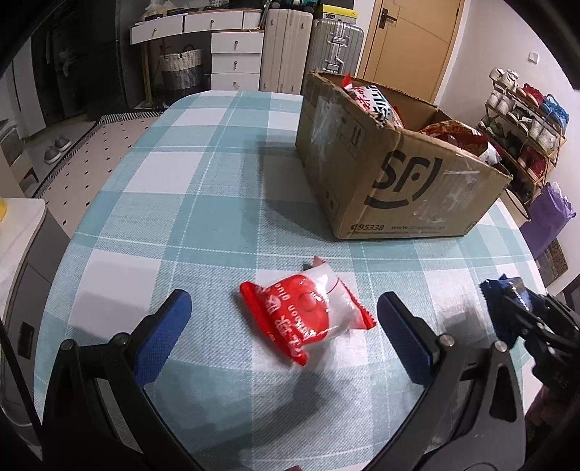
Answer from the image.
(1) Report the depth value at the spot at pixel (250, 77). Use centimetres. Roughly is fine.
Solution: Roughly 128 centimetres.
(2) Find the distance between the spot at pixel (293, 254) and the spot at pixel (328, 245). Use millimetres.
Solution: Roughly 32 millimetres.
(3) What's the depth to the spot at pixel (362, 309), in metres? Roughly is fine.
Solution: Roughly 0.13 metres.
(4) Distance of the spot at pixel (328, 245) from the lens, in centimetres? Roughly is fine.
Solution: Roughly 18 centimetres.
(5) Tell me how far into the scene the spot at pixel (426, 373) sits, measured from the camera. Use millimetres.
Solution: Roughly 55 millimetres.
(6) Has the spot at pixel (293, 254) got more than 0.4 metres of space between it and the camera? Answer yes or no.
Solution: No.
